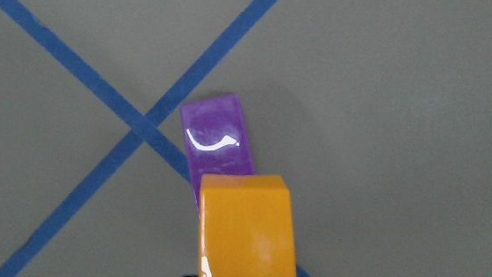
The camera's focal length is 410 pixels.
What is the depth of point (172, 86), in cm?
22.7
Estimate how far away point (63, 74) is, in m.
0.23
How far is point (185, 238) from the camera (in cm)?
22.7
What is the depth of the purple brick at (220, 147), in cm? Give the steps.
True size ≈ 3.1 cm
Opposite edges: (186, 155), (248, 142)
Size in the image = sqrt((248 - 186)^2 + (155 - 142)^2) = 63 px
Depth = focal length * true size / size in the image = 410 * 3.1 / 63 = 20.2 cm
